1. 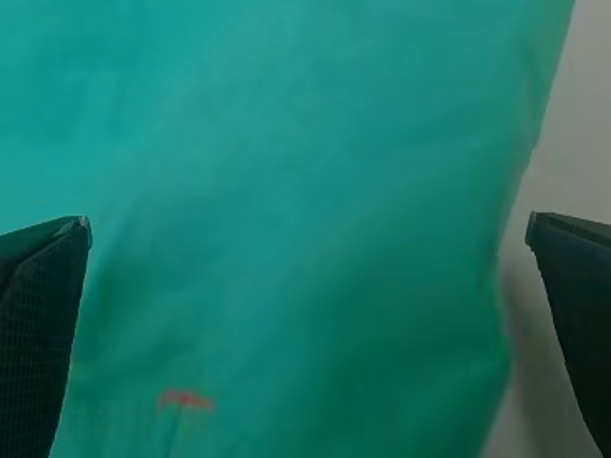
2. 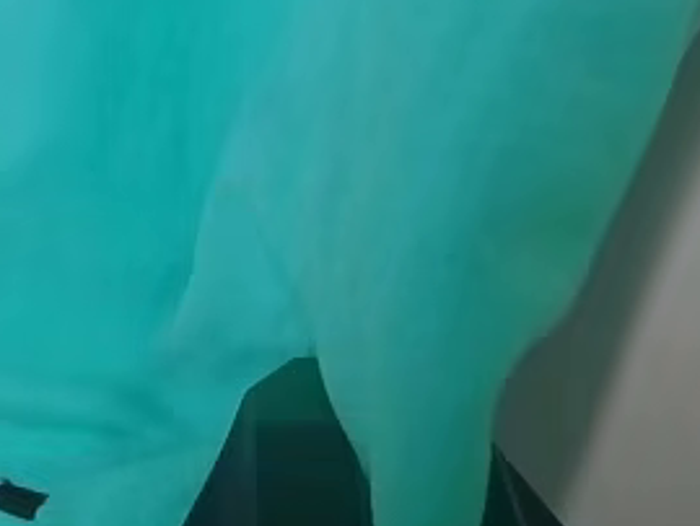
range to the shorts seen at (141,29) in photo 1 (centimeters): 12.9
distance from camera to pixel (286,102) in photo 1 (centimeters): 11.2
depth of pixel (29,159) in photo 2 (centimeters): 12.1
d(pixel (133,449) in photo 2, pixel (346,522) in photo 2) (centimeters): 4.2
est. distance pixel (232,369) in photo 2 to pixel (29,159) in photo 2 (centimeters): 4.2
